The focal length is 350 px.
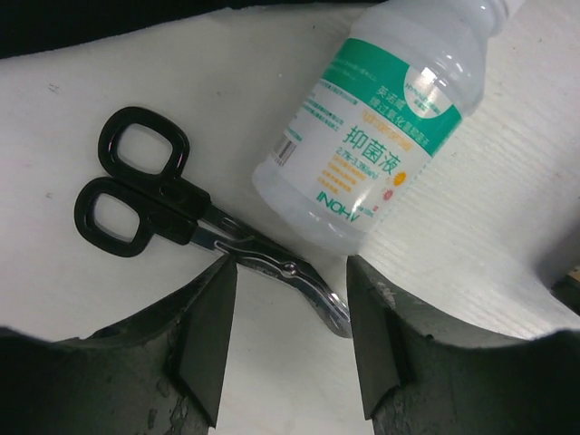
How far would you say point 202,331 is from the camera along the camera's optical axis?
9.1 cm

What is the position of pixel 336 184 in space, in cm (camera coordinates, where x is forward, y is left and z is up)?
(10.0, -1.2, 0.9)

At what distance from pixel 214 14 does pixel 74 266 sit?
0.395ft

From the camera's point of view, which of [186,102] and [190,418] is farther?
[186,102]

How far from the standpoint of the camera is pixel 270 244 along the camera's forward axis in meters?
0.150

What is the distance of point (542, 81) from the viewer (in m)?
0.132

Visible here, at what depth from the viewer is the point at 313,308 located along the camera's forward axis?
162 mm

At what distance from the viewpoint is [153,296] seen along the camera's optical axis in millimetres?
160

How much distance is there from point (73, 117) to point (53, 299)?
0.275ft

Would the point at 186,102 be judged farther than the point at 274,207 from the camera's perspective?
Yes

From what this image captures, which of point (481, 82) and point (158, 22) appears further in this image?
point (158, 22)

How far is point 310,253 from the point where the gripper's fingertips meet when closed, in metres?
0.011

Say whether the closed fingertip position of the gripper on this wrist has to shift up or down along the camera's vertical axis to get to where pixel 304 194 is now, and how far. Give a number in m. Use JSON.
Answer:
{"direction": "up", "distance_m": 0.026}

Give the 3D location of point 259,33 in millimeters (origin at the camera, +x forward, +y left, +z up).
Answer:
(126, 13, 66)

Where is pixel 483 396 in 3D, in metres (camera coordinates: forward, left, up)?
(0.048, -0.026, -0.025)

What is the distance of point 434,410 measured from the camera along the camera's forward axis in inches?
2.40

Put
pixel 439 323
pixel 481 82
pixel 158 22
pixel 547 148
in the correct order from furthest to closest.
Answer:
pixel 547 148 > pixel 158 22 > pixel 481 82 > pixel 439 323

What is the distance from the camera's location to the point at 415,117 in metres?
0.095

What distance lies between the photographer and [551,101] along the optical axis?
0.442ft

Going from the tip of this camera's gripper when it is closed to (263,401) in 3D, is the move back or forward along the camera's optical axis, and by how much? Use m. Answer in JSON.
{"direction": "forward", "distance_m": 0.030}

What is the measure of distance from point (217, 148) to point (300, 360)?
107mm

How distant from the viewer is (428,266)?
0.157m

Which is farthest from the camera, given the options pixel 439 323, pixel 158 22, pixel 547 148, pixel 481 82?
pixel 547 148

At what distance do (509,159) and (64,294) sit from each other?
201 mm

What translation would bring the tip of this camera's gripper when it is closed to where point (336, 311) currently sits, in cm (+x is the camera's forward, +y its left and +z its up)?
(1.3, -2.1, -2.4)

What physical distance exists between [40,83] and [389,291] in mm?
145

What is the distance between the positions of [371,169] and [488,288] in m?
0.102
